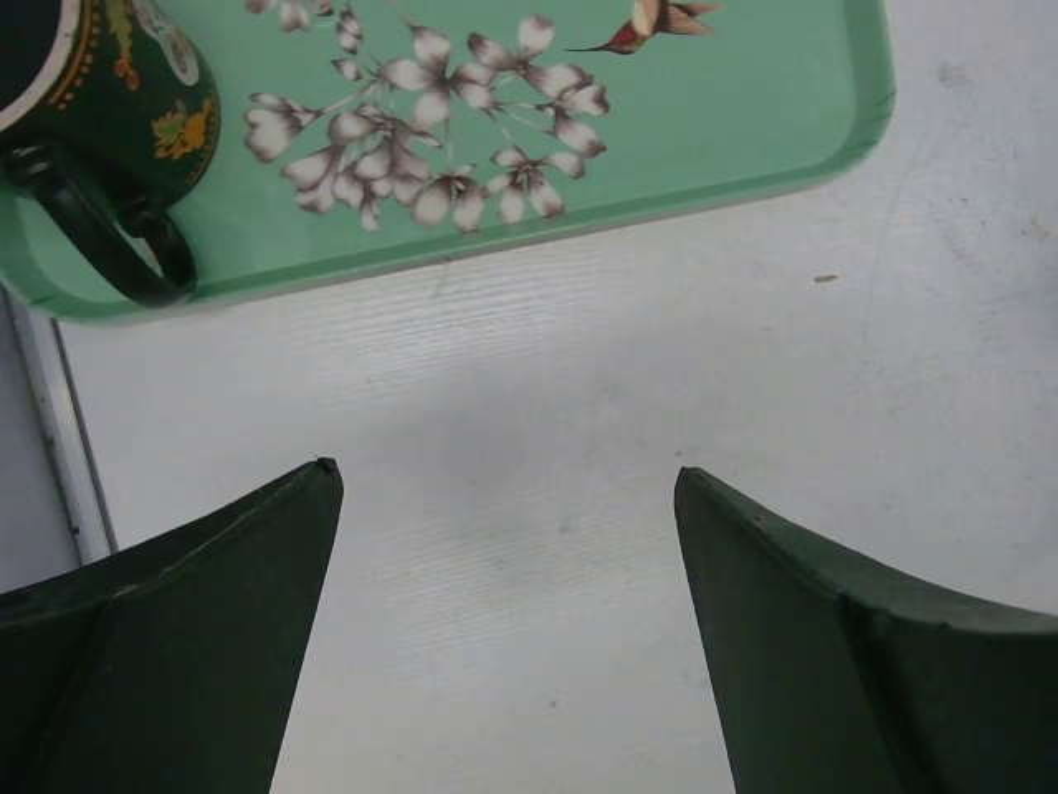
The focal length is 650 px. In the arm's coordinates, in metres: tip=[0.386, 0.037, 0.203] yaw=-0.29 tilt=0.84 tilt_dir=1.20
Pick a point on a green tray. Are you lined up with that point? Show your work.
Green tray: pixel (744, 133)
Going straight down, the gripper lands at: (488, 420)
Gap right in the picture ≈ 0.133 m
Gap up in the picture ≈ 0.150 m
Picture right, in the arm's axes = (cos(yaw), sin(yaw)) = (cos(-0.29), sin(-0.29)) = (0.958, -0.286)
Picture up, in the arm's axes = (-sin(yaw), cos(yaw)) = (0.286, 0.958)
Move = gap right × picture right + gap up × picture up = 0.133 × (0.958, -0.286) + 0.150 × (0.286, 0.958) = (0.170, 0.106) m
Target = tip + move = (0.386, 0.037) + (0.170, 0.106) = (0.556, 0.143) m
Length of the move = √(0.170² + 0.106²) = 0.200 m
Lined up (within 0.02 m)? 0.200 ≥ 0.02, so no
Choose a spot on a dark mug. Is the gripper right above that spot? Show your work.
Dark mug: pixel (116, 83)
Going straight down, the gripper lands at: (488, 420)
Gap right in the picture ≈ -0.134 m
Gap up in the picture ≈ 0.126 m
Picture right, in the arm's axes = (cos(yaw), sin(yaw)) = (cos(-0.29), sin(-0.29)) = (0.958, -0.286)
Picture up, in the arm's axes = (-sin(yaw), cos(yaw)) = (0.286, 0.958)
Move = gap right × picture right + gap up × picture up = -0.134 × (0.958, -0.286) + 0.126 × (0.286, 0.958) = (-0.092, 0.159) m
Target = tip + move = (0.386, 0.037) + (-0.092, 0.159) = (0.294, 0.196) m
Length of the move = √((-0.092)² + 0.159²) = 0.184 m
Lined up (within 0.02 m)? 0.184 ≥ 0.02, so no
